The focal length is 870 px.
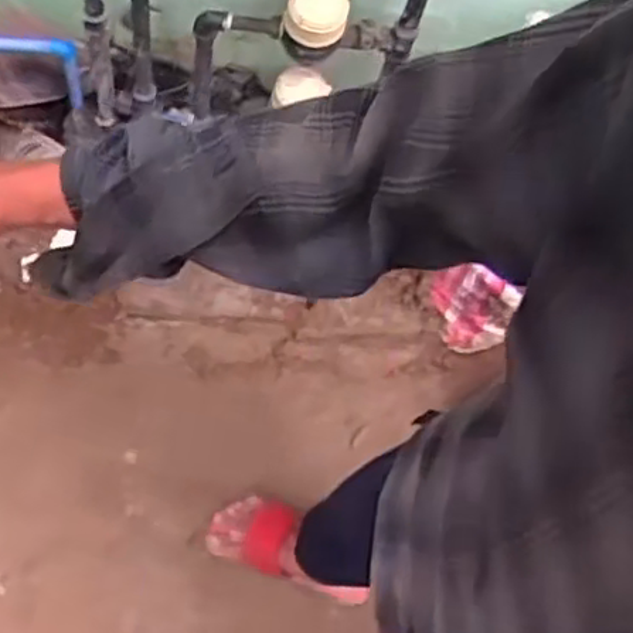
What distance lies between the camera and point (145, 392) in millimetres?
1537

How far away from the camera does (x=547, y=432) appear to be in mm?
366

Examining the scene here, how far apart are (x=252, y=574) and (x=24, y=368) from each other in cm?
52.5

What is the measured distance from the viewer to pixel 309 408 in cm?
160.0

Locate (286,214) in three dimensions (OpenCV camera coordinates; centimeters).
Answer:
(-1.7, -5.7, 48.1)

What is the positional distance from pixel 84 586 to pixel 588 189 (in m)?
1.359

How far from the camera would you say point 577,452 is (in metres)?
0.340

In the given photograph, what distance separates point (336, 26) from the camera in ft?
3.791

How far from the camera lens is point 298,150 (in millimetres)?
474

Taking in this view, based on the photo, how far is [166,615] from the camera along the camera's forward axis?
59.26 inches

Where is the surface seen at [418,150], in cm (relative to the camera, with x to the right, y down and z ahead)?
(4.9, -8.1, 42.5)

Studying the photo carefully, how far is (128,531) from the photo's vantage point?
150.0 centimetres

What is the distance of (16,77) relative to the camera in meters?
1.398

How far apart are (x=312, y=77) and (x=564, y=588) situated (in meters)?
1.106

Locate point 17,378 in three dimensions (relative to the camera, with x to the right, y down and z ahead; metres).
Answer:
(-0.524, 0.108, 1.503)

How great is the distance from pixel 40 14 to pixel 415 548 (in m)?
1.030

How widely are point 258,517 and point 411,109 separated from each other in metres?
1.147
